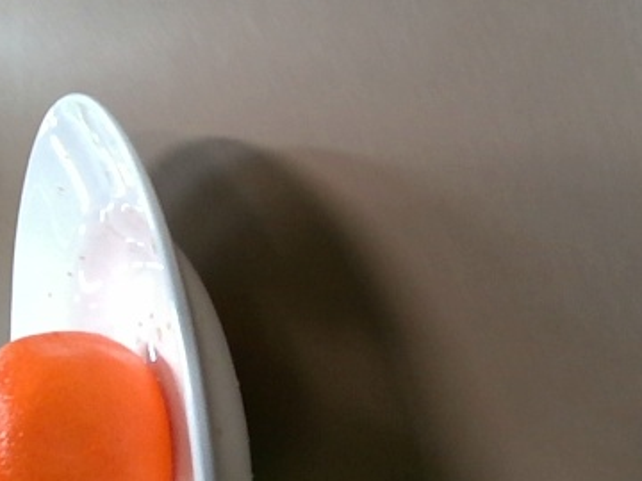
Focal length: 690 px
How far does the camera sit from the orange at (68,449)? 181 millimetres
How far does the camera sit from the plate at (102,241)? 243 millimetres
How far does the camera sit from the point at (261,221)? 208 millimetres
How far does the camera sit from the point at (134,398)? 196 millimetres
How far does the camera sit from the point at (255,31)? 206 millimetres
